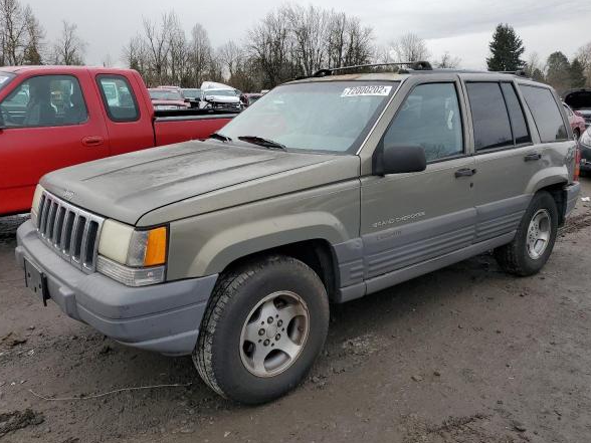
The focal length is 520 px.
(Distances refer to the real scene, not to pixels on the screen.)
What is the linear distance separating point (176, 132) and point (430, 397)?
15.2 ft

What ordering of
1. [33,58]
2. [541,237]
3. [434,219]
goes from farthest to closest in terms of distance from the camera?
[33,58] > [541,237] > [434,219]

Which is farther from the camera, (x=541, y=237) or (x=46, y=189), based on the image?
(x=541, y=237)

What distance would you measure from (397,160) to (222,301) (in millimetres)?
1352

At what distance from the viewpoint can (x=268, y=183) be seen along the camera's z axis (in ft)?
9.18

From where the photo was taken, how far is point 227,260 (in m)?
2.61

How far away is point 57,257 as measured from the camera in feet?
9.71

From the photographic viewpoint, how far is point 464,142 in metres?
3.97

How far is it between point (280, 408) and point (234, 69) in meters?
60.4

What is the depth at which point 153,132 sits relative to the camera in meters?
6.27

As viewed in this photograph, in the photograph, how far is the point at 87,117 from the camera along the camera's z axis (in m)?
5.79

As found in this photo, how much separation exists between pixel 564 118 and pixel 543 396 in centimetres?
320

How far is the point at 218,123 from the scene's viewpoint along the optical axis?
22.4 ft

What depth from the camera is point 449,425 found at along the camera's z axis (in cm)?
276

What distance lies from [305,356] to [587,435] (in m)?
1.54

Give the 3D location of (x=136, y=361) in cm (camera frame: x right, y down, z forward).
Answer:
(-106, 93, 345)

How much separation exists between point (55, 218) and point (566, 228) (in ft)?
21.1

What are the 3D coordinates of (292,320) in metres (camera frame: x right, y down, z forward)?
(-0.01, 0.59, 3.06)

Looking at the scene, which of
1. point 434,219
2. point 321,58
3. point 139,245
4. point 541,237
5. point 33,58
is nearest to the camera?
point 139,245

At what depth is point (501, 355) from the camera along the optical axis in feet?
11.5

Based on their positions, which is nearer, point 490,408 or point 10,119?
point 490,408

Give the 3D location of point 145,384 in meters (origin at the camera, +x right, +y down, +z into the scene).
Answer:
(-0.92, 1.00, 3.18)

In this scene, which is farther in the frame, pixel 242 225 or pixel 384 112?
pixel 384 112
